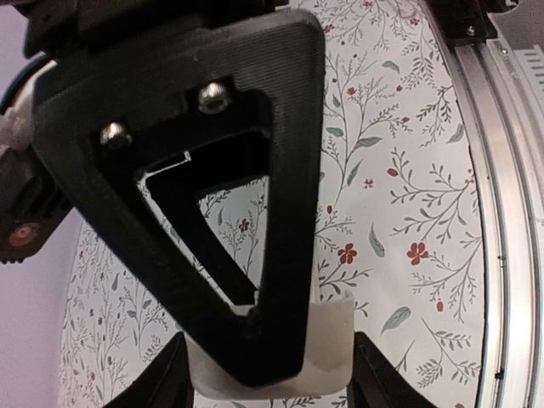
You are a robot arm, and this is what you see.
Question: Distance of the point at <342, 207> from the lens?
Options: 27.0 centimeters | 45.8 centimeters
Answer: 27.0 centimeters

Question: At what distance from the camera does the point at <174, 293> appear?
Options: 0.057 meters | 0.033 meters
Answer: 0.057 meters

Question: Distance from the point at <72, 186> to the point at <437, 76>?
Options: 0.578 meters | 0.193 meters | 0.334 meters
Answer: 0.334 meters

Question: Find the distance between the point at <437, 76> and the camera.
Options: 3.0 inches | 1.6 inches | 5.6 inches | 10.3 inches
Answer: 10.3 inches

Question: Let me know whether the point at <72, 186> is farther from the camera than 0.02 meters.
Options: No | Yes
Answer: Yes

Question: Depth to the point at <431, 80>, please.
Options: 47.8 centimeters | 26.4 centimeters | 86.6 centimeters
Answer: 26.4 centimeters

